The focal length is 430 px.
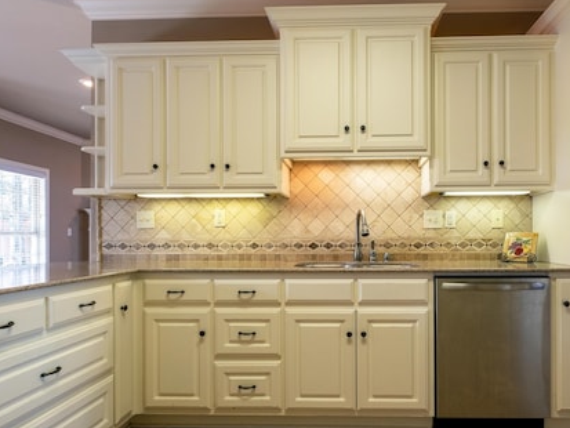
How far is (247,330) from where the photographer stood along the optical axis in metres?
2.25

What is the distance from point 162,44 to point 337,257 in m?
1.67

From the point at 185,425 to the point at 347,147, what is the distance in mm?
1778

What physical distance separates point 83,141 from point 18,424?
21.4 feet

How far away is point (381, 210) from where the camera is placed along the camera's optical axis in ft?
9.04

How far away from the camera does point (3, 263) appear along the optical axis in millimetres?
6051

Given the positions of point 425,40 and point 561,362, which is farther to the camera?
point 425,40

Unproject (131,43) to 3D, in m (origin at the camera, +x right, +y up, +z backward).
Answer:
(-0.92, 1.04, -2.82)

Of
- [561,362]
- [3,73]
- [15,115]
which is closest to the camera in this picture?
[561,362]

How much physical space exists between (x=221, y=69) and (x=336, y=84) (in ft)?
2.28

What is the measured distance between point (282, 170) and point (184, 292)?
0.90m

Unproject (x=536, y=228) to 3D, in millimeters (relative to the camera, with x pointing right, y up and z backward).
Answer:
(1603, -90, -2527)

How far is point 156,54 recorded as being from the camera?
8.88ft

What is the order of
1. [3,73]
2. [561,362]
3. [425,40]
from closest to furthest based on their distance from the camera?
[561,362], [425,40], [3,73]

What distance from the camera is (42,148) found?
672 centimetres

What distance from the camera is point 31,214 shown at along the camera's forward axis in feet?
21.3

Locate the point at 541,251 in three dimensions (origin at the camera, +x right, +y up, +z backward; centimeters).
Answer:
(159, -23, -244)

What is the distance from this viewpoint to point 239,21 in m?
2.99

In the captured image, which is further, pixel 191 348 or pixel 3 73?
pixel 3 73

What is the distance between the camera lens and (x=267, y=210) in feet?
9.47

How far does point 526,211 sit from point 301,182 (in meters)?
1.49

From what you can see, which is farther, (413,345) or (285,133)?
(285,133)

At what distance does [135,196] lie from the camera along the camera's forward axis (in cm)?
299
